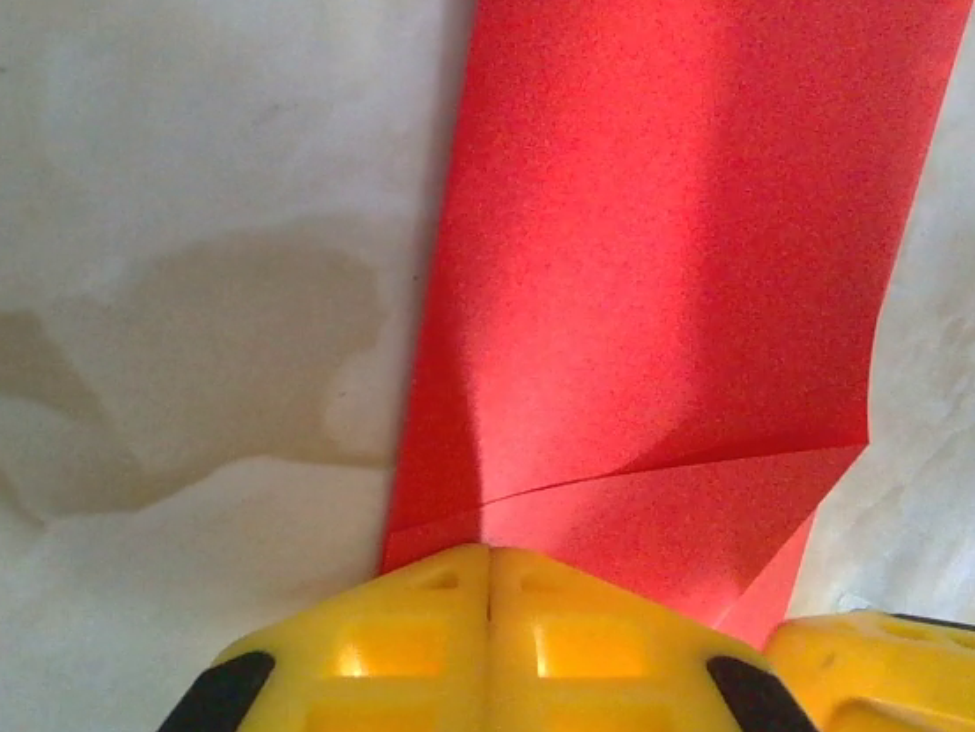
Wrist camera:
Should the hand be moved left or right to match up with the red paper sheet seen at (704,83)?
Right

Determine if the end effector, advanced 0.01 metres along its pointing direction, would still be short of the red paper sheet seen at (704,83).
Yes

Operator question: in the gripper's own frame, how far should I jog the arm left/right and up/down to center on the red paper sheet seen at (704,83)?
Right by 0.028 metres, up by 0.061 metres

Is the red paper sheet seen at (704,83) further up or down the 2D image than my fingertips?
Up

